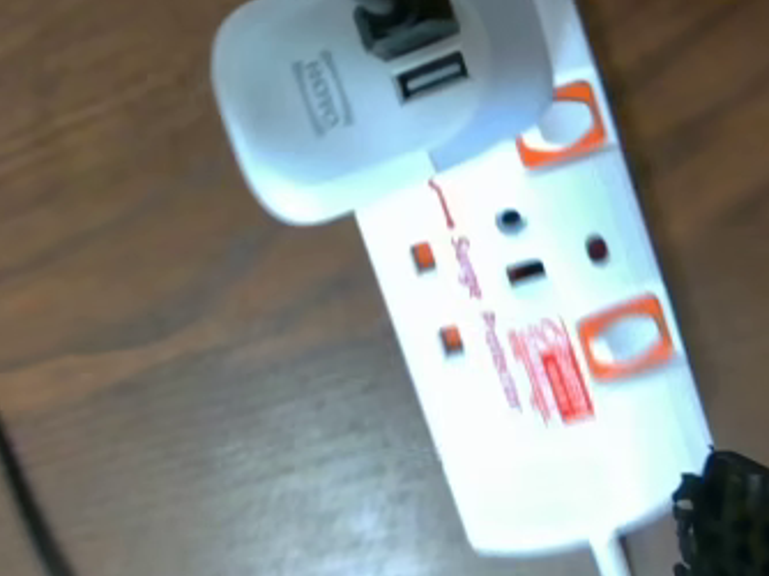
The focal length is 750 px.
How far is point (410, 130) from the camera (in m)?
0.150
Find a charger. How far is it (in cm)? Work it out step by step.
Position in the image: (369, 97)
Edges: (229, 135), (532, 8)
Span in pixels = sqrt((532 - 229)^2 + (135 - 8)^2) = 329 px
Physical span: about 6.7 cm
Depth = focal length * physical span / span in pixels = 750 * 6.7 / 329 = 15.3 cm
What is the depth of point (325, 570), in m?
0.236
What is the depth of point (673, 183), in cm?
19.3
